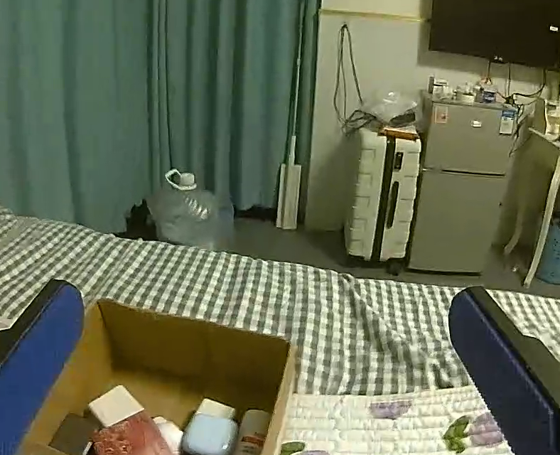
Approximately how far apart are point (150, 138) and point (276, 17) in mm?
967

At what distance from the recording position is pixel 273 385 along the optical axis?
17.93 inches

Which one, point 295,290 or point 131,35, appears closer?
point 295,290

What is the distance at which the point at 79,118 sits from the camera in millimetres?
1665

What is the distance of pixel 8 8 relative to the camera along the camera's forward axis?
112.1 cm

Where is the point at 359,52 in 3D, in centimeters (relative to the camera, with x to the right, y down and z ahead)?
(40.1, -85.2, 201.3)

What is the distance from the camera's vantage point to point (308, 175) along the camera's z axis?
7.631 feet

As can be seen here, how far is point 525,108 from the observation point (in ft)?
6.222

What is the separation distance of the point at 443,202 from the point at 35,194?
166.9 centimetres

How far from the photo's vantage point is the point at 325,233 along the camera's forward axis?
2.384 metres

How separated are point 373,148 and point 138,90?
1.273 m

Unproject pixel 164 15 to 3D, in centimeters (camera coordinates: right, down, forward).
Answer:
(-62.3, -112.0, 209.3)

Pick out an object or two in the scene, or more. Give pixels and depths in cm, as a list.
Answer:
- white square box (119, 406): 42.0 cm
- white suitcase (384, 196): 184.7 cm
- light blue case (210, 436): 38.6 cm
- small bottle (252, 434): 40.1 cm
- fridge (462, 185): 180.4 cm
- open cardboard box (156, 342): 46.2 cm

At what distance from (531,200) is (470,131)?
1.971 ft

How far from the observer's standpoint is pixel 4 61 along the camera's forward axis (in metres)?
1.180

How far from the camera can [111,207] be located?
6.766 feet

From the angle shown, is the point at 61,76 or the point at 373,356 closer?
the point at 373,356

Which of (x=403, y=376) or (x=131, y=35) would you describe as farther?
(x=131, y=35)
